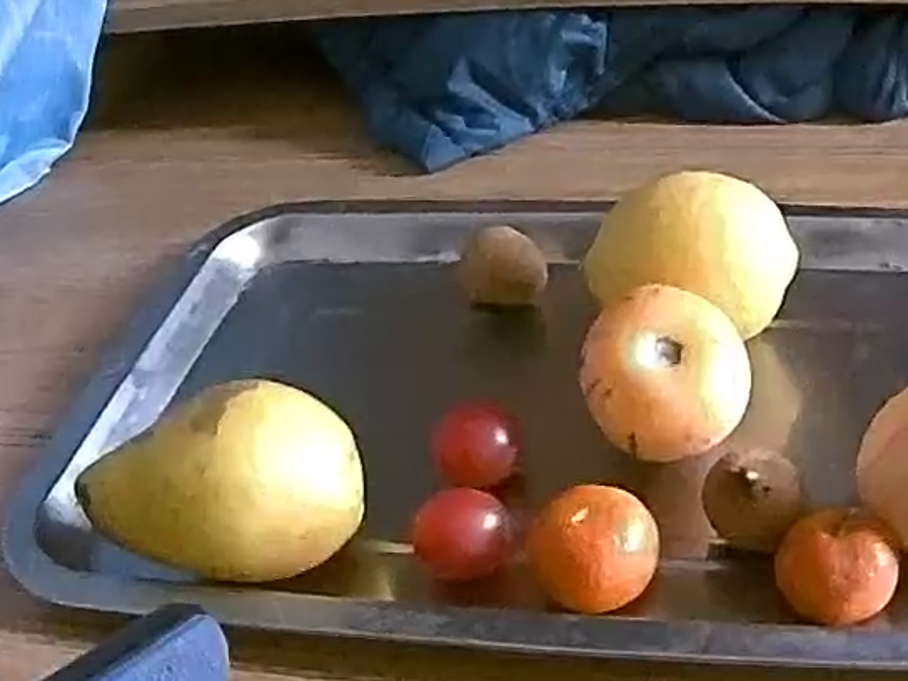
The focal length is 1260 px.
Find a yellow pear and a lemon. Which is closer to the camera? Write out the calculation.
Yellow pear: pixel (234, 481), depth ≈ 29.4 cm
Lemon: pixel (693, 252), depth ≈ 36.4 cm
Compare the depths: 29.4 < 36.4
Closer to the camera: yellow pear
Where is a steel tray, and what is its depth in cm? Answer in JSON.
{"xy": [317, 302], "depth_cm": 43.0}
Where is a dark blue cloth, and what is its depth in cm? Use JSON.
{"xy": [785, 77], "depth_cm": 51.6}
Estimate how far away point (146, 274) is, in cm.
45.8
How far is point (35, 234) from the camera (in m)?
0.490
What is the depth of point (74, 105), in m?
0.535
